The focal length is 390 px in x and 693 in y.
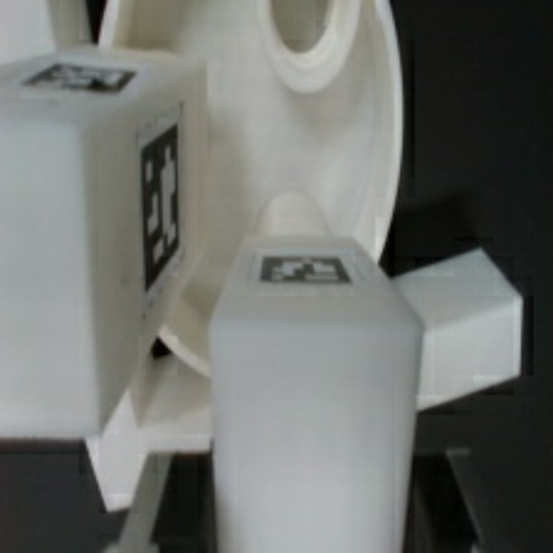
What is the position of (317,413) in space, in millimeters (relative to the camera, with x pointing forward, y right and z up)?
(66, 6, -14)

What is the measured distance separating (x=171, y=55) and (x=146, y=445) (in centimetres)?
8.4

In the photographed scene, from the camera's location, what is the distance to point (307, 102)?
0.491ft

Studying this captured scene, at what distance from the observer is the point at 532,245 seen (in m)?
0.18

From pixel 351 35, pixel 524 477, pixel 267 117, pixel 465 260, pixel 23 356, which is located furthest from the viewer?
pixel 524 477

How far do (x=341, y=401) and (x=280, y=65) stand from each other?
7.9 centimetres

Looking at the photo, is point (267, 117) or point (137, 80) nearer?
point (137, 80)

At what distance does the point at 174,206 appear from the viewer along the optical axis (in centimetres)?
10.8

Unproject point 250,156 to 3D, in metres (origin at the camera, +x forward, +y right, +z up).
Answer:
(0.152, -0.012, 0.025)

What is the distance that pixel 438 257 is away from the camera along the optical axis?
7.07 inches

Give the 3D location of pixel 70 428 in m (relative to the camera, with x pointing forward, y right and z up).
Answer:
(0.077, -0.041, -0.017)

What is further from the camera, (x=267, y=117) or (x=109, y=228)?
(x=267, y=117)

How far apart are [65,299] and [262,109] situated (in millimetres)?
92

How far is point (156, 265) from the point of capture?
99 millimetres

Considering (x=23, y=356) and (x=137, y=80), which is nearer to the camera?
(x=23, y=356)

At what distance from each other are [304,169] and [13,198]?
10.5 cm

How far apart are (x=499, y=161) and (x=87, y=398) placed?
0.17 m

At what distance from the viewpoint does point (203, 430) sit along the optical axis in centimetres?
15.4

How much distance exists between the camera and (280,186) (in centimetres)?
15.6

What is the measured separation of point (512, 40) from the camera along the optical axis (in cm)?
16.0

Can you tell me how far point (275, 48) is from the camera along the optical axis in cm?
12.5

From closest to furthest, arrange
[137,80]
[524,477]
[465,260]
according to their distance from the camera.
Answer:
[137,80]
[465,260]
[524,477]

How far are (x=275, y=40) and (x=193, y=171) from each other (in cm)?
3.5
